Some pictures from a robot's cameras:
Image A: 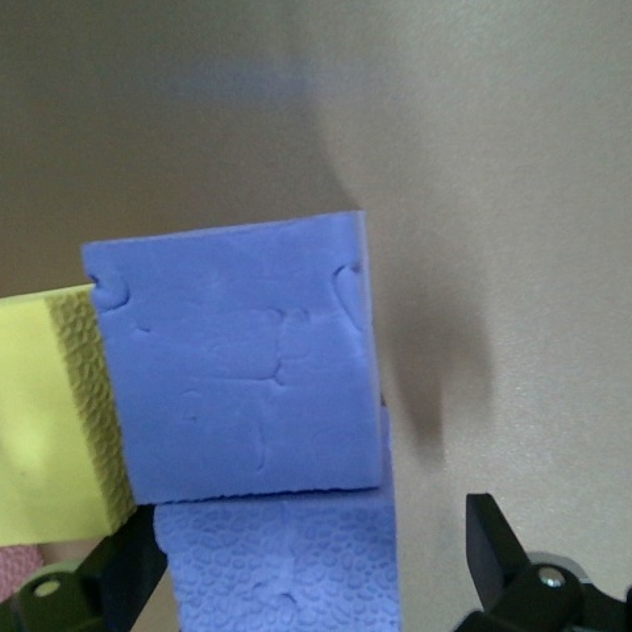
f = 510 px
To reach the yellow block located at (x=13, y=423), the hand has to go left.
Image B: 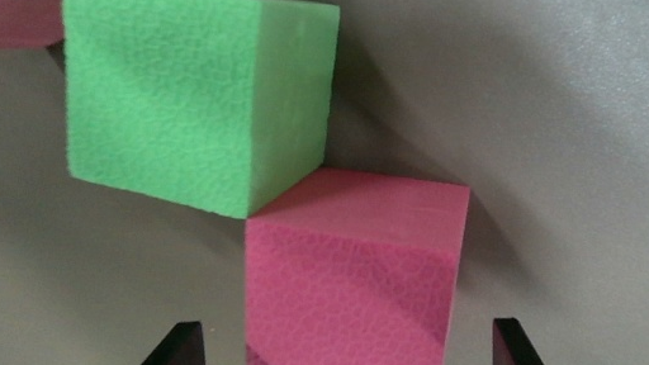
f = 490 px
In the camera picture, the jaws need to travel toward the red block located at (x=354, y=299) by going up.
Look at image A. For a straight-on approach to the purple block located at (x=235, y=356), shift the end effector 1.4 cm left and 5.8 cm up.
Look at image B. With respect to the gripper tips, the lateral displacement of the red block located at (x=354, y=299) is 0.3 cm right.
